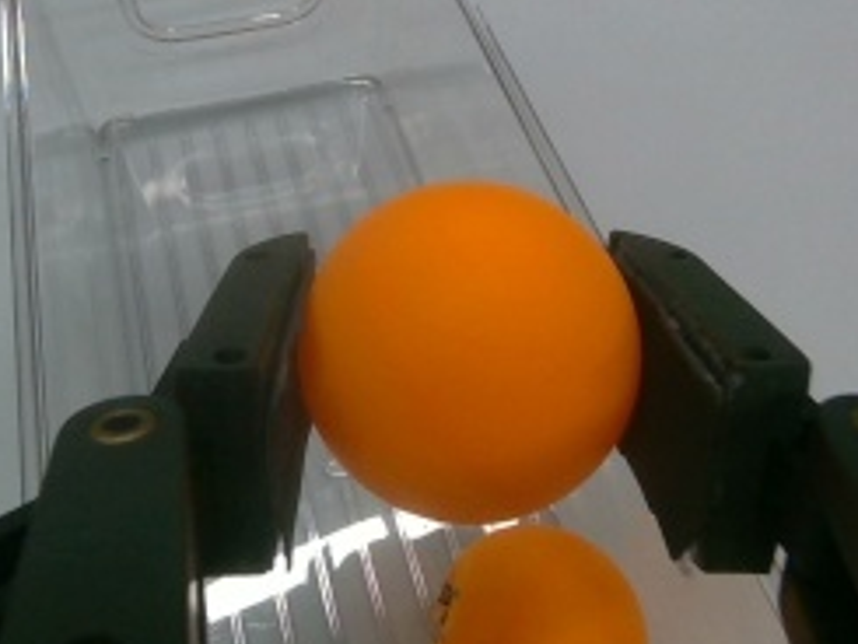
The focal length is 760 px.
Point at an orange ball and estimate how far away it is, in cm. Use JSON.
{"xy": [471, 348], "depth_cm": 7.3}
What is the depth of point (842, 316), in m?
0.214
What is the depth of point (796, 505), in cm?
6.9
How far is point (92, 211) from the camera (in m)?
0.220
